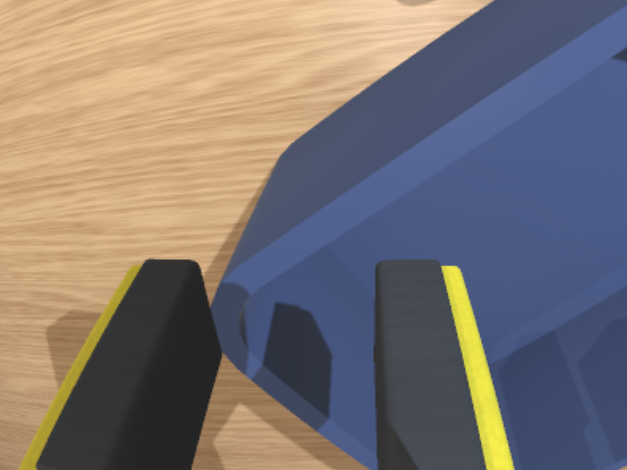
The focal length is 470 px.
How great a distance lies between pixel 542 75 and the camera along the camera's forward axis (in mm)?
66

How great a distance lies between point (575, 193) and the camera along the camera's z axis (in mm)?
148

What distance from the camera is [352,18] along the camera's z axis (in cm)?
13.2

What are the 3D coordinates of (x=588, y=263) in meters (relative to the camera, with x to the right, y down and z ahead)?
(0.106, 0.012, 0.162)

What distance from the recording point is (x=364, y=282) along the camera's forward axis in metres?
0.176

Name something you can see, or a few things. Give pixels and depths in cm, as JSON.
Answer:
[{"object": "bin", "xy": [594, 197], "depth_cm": 14.8}]

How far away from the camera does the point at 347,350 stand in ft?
0.457

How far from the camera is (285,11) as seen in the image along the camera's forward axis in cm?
13.3

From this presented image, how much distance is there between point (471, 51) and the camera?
0.096 m

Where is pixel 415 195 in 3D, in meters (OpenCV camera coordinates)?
(0.034, -0.013, 0.156)

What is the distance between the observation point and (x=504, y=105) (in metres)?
0.070
